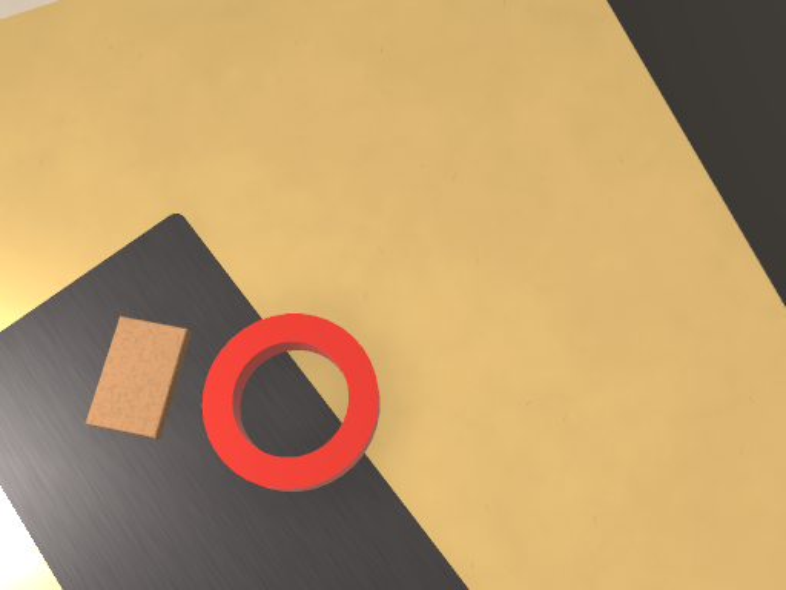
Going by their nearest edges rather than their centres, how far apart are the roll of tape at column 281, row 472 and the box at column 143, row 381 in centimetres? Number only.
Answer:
2.6
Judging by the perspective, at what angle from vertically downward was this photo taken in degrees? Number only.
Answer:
18
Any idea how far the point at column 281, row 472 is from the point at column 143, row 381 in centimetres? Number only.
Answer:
11.6
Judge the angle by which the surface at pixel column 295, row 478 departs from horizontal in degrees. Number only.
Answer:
1
